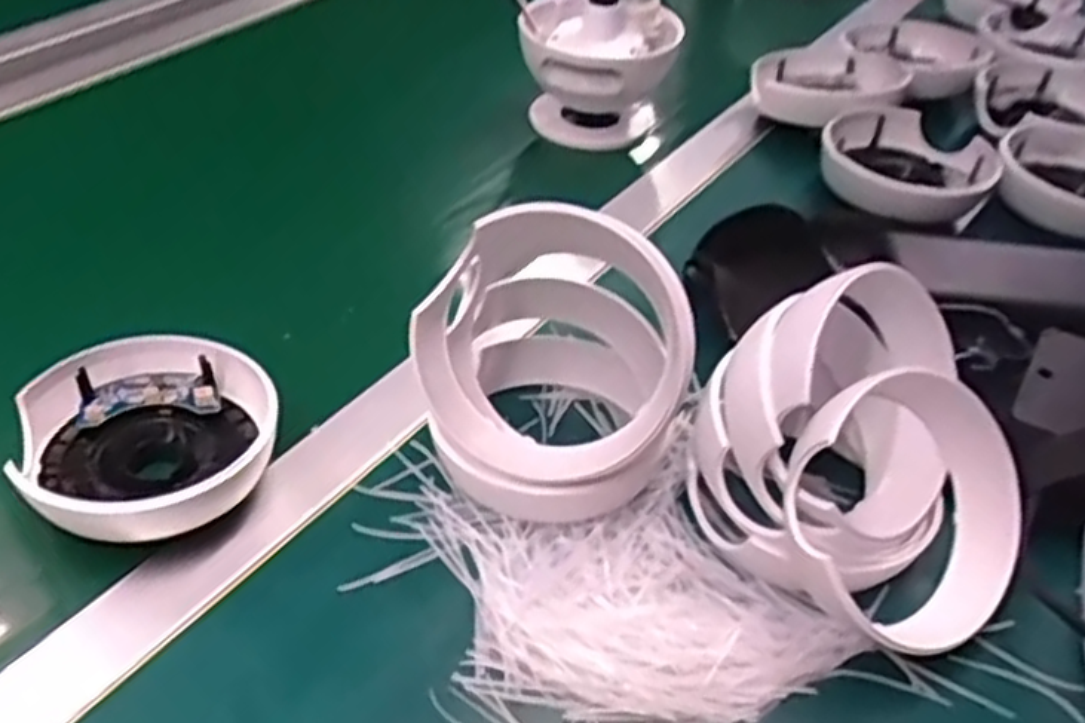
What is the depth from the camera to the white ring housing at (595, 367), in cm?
44.7
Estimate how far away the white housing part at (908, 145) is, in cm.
69.2
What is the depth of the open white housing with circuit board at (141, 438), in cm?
45.4
